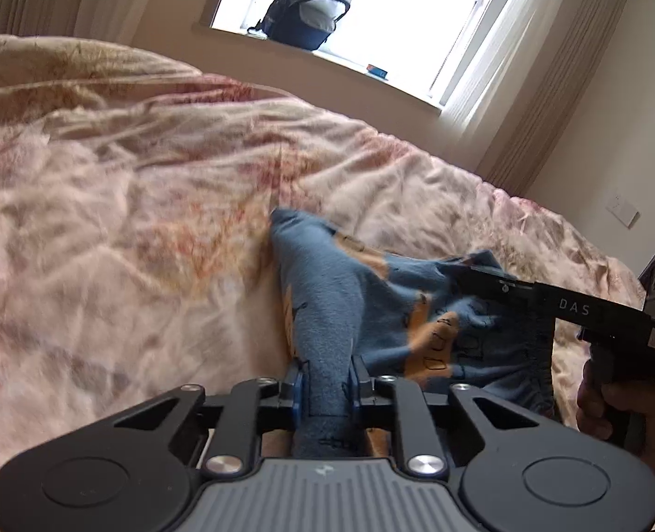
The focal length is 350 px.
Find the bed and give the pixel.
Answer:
[113,238]

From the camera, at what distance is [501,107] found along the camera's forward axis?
4.690 ft

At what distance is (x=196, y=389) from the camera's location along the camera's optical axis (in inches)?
3.41

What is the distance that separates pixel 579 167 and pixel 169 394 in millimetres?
1844

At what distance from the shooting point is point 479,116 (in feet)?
4.870

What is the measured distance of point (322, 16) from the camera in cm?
138.9

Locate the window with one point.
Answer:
(368, 11)

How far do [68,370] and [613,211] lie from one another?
1.669 m

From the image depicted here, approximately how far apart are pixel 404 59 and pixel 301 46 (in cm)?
88.0

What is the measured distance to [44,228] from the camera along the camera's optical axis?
0.180 m

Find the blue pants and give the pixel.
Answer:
(322, 303)

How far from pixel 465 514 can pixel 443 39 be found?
8.566ft

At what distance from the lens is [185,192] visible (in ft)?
0.903

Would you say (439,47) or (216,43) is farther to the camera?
(439,47)

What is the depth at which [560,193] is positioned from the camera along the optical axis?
1416mm

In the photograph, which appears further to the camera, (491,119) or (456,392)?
(491,119)

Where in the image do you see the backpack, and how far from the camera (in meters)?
(306, 11), 1.349 meters

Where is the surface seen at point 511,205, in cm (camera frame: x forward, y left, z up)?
(56.6, -34.0, 11.4)

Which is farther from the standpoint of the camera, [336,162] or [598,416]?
[336,162]

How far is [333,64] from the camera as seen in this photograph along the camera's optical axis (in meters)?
1.439

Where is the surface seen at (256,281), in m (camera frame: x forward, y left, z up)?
(0.228, 0.048, -0.010)
